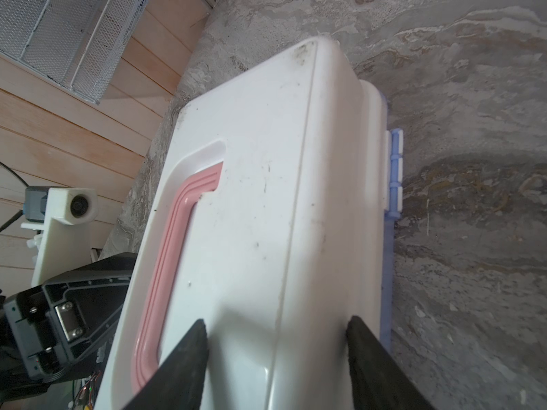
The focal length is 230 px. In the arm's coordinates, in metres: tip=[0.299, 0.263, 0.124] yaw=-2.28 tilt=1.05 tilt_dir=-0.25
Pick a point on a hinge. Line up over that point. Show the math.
Hinge: at (395, 170)
Going straight down, the gripper lands at: (270, 331)
Offset right in the picture ≈ 0.054 m
Offset up in the picture ≈ 0.075 m
Picture right, in the arm's axes = (cos(yaw), sin(yaw)) = (cos(-2.28), sin(-2.28)) = (-0.651, -0.759)
Picture up, in the arm's axes = (-sin(yaw), cos(yaw)) = (0.759, -0.651)
Move = offset right × picture right + offset up × picture up = 0.054 × (-0.651, -0.759) + 0.075 × (0.759, -0.651) = (0.022, -0.090) m
Target = tip + move = (0.299, 0.263) + (0.022, -0.090) = (0.321, 0.173) m
Length of the move = √(0.022² + (-0.090)²) = 0.093 m
Lined up already (within 0.02 m)? 0.093 ≥ 0.02, so no
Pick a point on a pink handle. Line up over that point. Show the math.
Pink handle: at (170, 248)
Going straight down, the gripper lands at: (270, 331)
Offset right in the picture ≈ -0.071 m
Offset up in the picture ≈ 0.042 m
Picture right, in the arm's axes = (cos(yaw), sin(yaw)) = (cos(-2.28), sin(-2.28)) = (-0.651, -0.759)
Picture up, in the arm's axes = (-sin(yaw), cos(yaw)) = (0.759, -0.651)
Move = offset right × picture right + offset up × picture up = -0.071 × (-0.651, -0.759) + 0.042 × (0.759, -0.651) = (0.078, 0.027) m
Target = tip + move = (0.299, 0.263) + (0.078, 0.027) = (0.377, 0.290) m
Length of the move = √(0.078² + 0.027²) = 0.083 m
Lined up already (within 0.02 m)? 0.083 ≥ 0.02, so no
